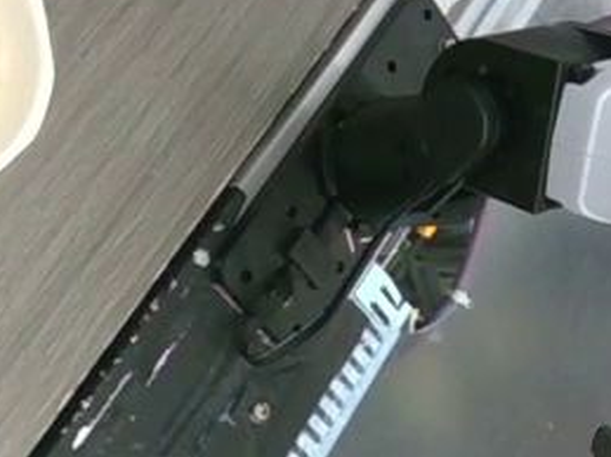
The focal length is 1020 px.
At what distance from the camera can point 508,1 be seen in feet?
1.979

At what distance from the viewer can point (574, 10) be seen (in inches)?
25.35

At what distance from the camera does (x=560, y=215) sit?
0.638 m

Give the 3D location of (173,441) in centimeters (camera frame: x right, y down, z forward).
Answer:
(-5.9, 9.6, 45.1)

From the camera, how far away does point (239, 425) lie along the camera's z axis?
47.4 centimetres

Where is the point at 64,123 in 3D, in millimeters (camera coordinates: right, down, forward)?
(-98, -42, 421)

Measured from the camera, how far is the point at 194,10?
1.521 ft

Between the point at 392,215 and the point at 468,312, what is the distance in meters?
0.127

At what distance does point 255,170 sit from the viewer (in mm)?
486

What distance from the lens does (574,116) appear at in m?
0.384

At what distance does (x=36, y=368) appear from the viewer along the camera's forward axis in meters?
0.411

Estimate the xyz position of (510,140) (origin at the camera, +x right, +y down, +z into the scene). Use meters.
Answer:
(0.081, -0.034, 0.404)

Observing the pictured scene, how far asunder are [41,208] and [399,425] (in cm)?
23.4

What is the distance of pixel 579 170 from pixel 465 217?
0.157 m

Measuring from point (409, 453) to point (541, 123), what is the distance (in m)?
0.228

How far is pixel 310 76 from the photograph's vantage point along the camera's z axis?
0.512m

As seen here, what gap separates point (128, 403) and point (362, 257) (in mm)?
143
